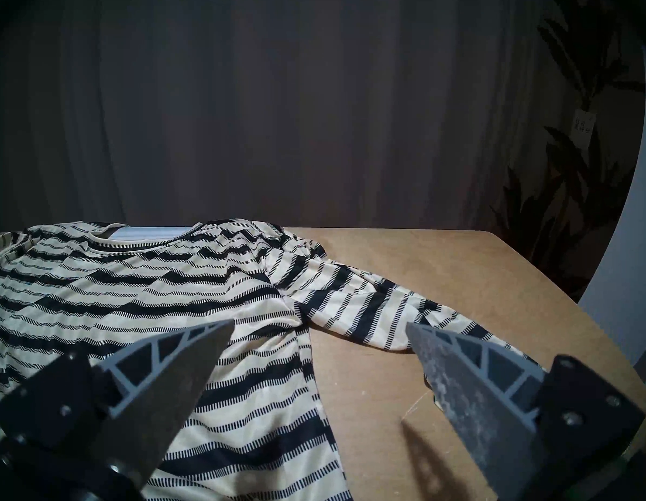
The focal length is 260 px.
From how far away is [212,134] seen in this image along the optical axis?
888 mm

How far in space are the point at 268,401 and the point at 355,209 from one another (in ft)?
3.161

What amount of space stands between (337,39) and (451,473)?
104.4cm

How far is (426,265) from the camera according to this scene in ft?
1.223

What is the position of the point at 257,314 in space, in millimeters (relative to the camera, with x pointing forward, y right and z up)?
(248, -62, -61)

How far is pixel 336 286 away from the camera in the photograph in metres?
0.304

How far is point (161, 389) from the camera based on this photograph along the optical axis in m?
0.065

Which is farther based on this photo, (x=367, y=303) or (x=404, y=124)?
(x=404, y=124)

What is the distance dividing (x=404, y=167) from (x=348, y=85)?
1.208 ft

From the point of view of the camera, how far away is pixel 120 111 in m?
0.789

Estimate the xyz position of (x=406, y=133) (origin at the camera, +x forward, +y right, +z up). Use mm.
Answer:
(942, 309, 432)

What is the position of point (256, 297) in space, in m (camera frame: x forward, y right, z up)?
(0.256, -0.066, -0.047)

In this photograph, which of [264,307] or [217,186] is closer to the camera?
[264,307]

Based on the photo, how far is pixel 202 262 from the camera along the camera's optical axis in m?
0.337

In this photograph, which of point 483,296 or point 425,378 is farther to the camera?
point 483,296

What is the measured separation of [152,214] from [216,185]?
0.980ft

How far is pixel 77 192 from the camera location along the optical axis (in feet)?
2.910

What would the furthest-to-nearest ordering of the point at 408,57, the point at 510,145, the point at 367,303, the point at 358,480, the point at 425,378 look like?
1. the point at 510,145
2. the point at 408,57
3. the point at 367,303
4. the point at 425,378
5. the point at 358,480

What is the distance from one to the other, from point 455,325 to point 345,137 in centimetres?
85.1

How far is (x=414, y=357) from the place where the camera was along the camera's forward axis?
9.15 inches

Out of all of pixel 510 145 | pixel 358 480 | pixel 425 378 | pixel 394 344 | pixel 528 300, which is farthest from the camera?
pixel 510 145

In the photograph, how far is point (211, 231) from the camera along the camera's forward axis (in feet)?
1.344

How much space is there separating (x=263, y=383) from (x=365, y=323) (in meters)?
0.110
